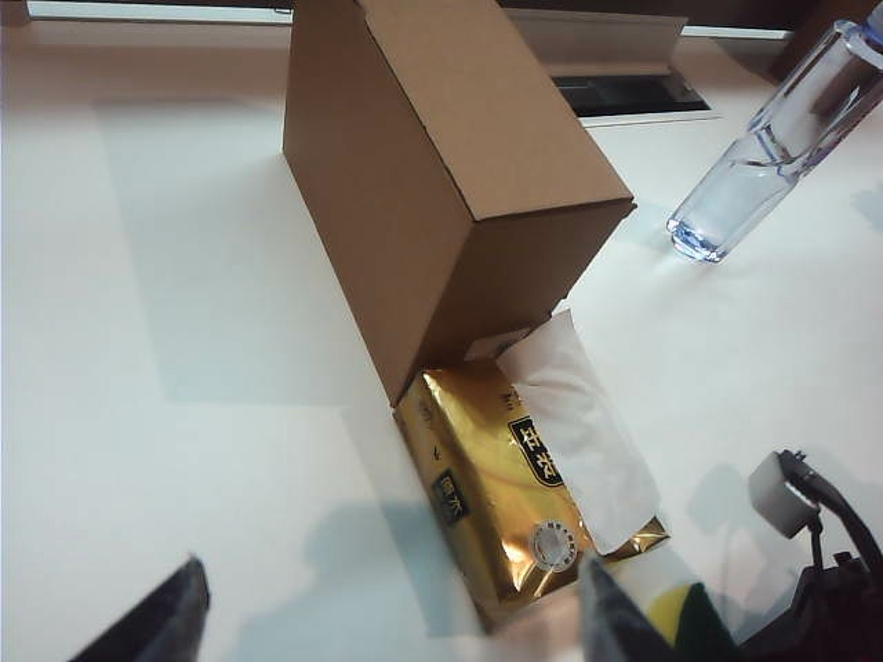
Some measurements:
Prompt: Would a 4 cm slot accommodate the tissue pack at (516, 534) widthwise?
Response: No

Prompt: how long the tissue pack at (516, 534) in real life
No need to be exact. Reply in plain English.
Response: around 12 cm

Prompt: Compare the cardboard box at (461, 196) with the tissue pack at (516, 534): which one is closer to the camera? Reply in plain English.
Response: Looks like the cardboard box.

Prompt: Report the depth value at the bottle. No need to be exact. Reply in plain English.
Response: Maybe 44 cm.

